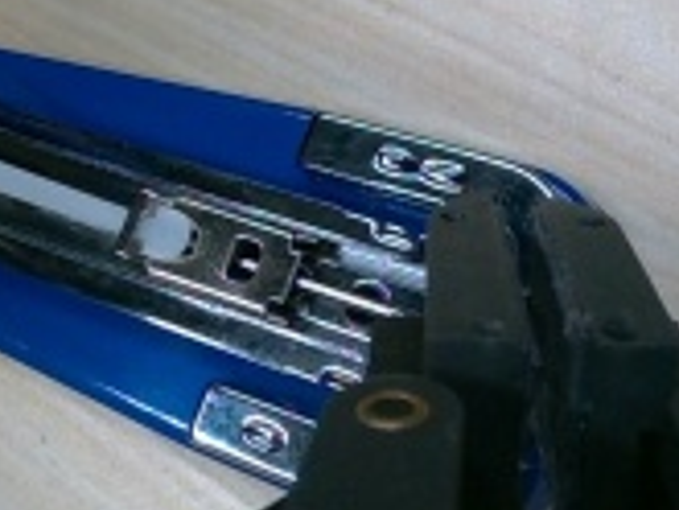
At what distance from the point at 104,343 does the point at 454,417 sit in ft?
0.319

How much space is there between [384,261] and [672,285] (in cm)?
4.3

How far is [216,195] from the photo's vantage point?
0.497ft

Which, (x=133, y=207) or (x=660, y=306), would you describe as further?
(x=133, y=207)

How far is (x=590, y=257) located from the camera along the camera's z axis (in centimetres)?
8.6

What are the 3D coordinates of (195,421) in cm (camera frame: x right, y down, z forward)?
(-2.2, 2.6, 14.4)

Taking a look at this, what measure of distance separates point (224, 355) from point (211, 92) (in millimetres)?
47

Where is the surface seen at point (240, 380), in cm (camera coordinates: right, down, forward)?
(-1.4, 1.9, 13.9)

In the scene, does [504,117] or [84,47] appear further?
[84,47]

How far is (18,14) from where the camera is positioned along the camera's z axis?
0.614 ft

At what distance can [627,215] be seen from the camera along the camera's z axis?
134 mm

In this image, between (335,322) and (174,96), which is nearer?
(335,322)

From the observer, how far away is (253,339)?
14.1 centimetres

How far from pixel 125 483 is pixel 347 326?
0.169ft

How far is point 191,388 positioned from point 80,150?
4.7cm

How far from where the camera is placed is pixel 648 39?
14.0cm

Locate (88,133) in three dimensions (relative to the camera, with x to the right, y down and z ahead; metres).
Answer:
(-0.044, -0.022, 0.163)

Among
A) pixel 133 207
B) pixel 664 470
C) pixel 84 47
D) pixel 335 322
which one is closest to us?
pixel 664 470

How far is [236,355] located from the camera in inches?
5.67

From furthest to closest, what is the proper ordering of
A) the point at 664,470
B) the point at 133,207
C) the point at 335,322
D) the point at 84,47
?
the point at 84,47, the point at 133,207, the point at 335,322, the point at 664,470

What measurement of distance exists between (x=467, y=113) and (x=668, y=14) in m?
0.037

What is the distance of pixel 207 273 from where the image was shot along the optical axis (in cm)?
14.8

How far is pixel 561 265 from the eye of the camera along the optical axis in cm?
8.5
